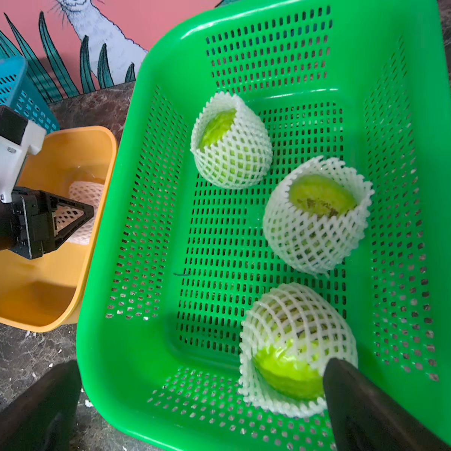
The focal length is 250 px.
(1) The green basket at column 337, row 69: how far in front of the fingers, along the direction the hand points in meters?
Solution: About 0.264 m.
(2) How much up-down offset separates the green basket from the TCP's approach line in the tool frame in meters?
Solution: It's 0.113 m up.
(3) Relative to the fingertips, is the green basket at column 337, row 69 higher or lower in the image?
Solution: The green basket at column 337, row 69 is higher in the image.
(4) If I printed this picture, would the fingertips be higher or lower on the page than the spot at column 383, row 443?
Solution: The fingertips are higher in the picture.
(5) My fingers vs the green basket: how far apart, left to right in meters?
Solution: 0.152 m right, approximately.
